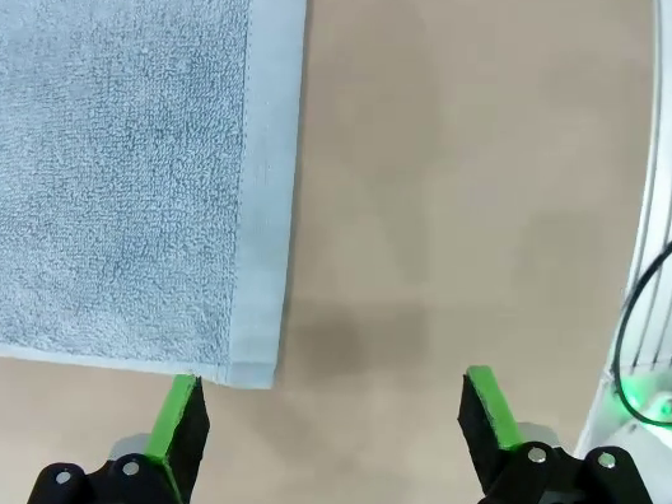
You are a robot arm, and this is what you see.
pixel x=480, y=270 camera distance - 168 millimeters.
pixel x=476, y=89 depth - 149 millimeters.
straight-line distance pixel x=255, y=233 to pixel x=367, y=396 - 79 millimeters.
